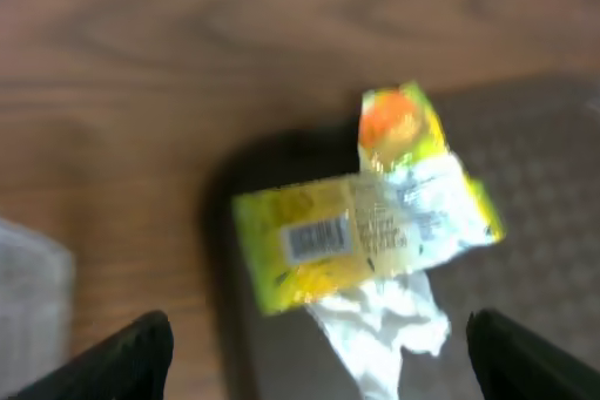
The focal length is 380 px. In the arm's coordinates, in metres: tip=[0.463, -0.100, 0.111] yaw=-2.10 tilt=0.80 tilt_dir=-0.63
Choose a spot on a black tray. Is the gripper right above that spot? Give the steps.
Black tray: pixel (585, 275)
Where the gripper would land: (297, 329)
Offset right in the image ≈ 0.174 m
Offset up in the image ≈ 0.032 m
Image right, in the arm's axes = (cos(yaw), sin(yaw)) = (cos(-2.10), sin(-2.10)) = (-0.505, -0.863)
Image up, in the arm's axes = (-sin(yaw), cos(yaw)) = (0.863, -0.505)
Move = offset right × image right + offset up × image up = 0.174 × (-0.505, -0.863) + 0.032 × (0.863, -0.505) = (-0.060, -0.166) m
Goal = tip + move = (0.463, -0.100) + (-0.060, -0.166) = (0.403, -0.266) m
Length of the move = √((-0.060)² + (-0.166)²) = 0.177 m
Lined up (within 0.02 m)? 0.177 ≥ 0.02, so no
